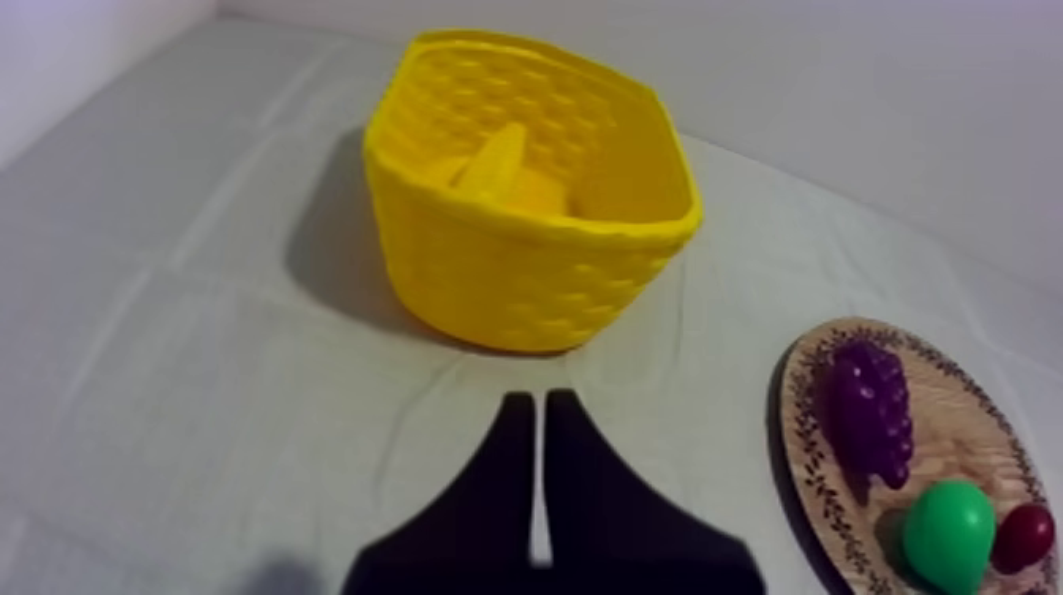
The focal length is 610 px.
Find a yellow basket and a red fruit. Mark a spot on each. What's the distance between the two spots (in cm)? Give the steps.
Yellow basket: at (518, 268), depth ≈ 30.5 cm
Red fruit: at (1024, 541), depth ≈ 32.2 cm
Offset in the image plane ≈ 42.6 cm
Depth offset = 32.2 − 30.5 = 1.7 cm
Total distance = √(offset in the image plane² + depth offset²) = √(42.6² + 1.7²) = 42.6 cm
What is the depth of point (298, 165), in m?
0.46
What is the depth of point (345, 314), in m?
0.36
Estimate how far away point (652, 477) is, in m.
0.33
